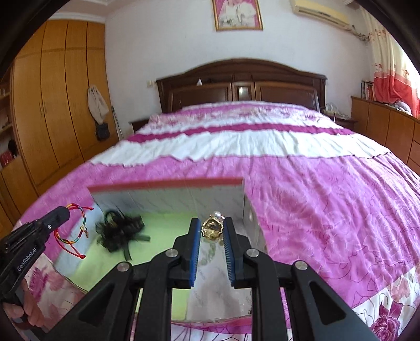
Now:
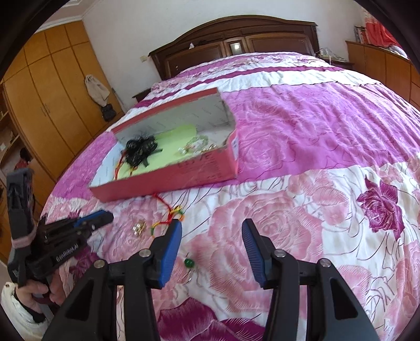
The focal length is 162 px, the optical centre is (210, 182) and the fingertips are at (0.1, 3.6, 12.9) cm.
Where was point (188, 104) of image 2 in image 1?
[196, 189]
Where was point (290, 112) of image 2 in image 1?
[322, 219]
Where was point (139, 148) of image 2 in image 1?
[120, 230]
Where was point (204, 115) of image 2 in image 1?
[214, 206]
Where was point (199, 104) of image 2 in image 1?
[211, 193]
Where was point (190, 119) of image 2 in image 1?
[193, 207]
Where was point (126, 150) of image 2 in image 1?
[104, 225]
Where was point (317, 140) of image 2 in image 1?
[349, 269]
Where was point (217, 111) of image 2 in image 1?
[233, 205]
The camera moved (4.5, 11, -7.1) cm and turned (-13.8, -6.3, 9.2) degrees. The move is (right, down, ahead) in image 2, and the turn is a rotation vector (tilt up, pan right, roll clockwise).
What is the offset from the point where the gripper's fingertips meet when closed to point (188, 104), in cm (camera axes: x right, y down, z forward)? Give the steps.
Same point in image 1: (196, 189)
Lens distortion: too large to triangulate
Depth ~ 28.1 cm
Right of the camera ~ -4.2 cm
Down from the camera ~ -15.0 cm
From the fingertips = (right, down, depth) - fingertips = (-4.2, -15.0, 28.1) - (0.1, 3.6, 12.9) = (-4.3, -18.6, 15.2) cm
If I closed now, would that point be between the fingertips? no
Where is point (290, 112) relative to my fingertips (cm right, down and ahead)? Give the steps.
Same point in image 1: (322, 219)
Lens distortion: too large to triangulate
Depth ~ 25.5 cm
Right of the camera ~ 15.1 cm
Down from the camera ~ -13.1 cm
From the fingertips = (right, down, depth) - fingertips = (15.1, -13.1, 25.5) - (0.1, 3.6, 12.9) = (15.0, -16.7, 12.6) cm
If I closed now, would that point be between the fingertips? no
